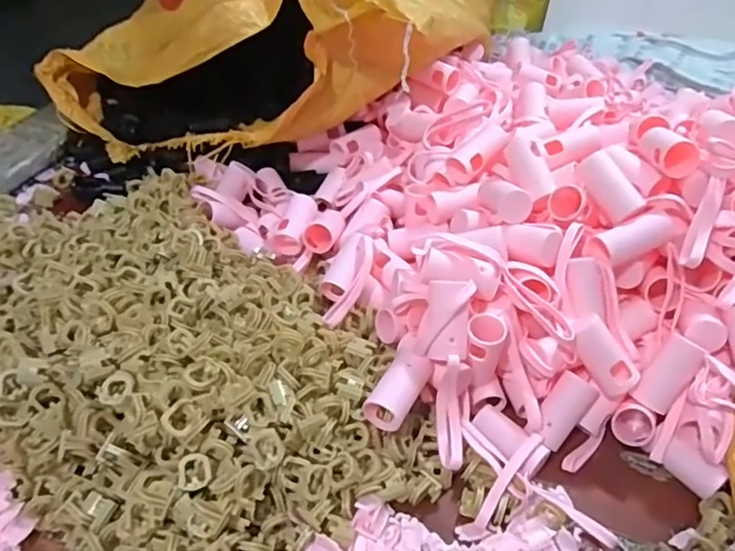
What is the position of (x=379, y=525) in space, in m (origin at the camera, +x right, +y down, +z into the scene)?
(0.008, 0.183, 0.417)

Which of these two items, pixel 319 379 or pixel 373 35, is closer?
pixel 319 379

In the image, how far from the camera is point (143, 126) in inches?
29.35

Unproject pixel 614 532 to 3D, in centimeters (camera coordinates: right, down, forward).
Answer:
(19.0, 19.8, 43.5)

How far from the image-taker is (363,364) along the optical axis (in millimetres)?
478

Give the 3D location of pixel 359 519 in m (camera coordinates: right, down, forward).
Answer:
(-0.006, 0.177, 0.413)

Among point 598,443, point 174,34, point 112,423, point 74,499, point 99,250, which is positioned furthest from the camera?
point 174,34

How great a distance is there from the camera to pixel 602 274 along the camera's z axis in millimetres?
482

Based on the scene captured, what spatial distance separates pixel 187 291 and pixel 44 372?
12.7cm

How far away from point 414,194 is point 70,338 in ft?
1.12

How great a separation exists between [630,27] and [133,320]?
973 millimetres

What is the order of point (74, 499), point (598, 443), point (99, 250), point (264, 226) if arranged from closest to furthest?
1. point (74, 499)
2. point (598, 443)
3. point (99, 250)
4. point (264, 226)

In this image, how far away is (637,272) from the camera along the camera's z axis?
50.3 centimetres

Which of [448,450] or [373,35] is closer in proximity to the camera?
[448,450]

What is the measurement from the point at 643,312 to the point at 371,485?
27.6 centimetres

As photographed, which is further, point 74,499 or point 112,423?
point 112,423

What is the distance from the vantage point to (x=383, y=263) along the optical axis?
1.830ft

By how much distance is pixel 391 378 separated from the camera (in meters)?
0.45

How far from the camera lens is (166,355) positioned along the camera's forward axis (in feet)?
1.49

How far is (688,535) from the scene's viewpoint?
0.43 m

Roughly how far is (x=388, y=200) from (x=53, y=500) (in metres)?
0.41

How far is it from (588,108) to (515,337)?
31.2 cm

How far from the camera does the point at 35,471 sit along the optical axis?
418mm
